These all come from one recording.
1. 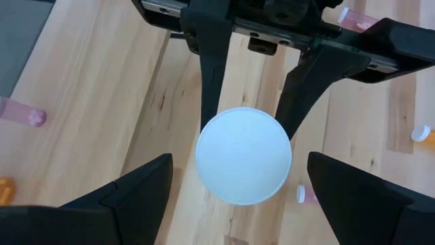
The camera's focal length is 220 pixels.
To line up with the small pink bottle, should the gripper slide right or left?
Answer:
Left
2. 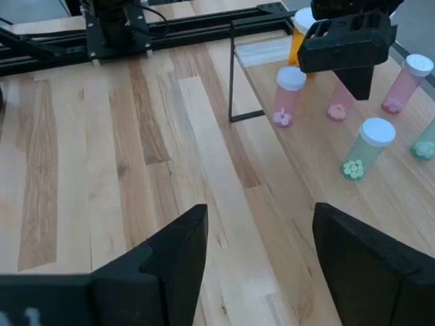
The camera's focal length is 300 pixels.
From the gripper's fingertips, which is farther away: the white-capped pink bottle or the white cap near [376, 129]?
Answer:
The white-capped pink bottle
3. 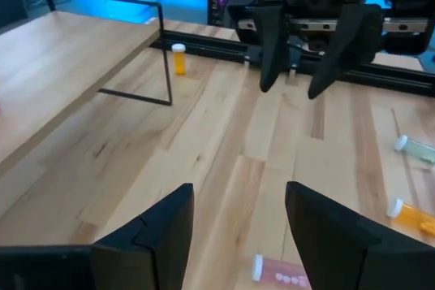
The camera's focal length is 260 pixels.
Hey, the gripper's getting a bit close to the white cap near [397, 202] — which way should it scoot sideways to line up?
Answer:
Right
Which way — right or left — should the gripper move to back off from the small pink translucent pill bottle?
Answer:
Left
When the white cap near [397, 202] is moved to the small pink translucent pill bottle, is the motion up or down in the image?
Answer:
Down
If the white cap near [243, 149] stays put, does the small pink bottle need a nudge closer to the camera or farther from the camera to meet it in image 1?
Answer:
Closer
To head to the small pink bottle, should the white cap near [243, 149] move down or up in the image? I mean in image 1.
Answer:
Up
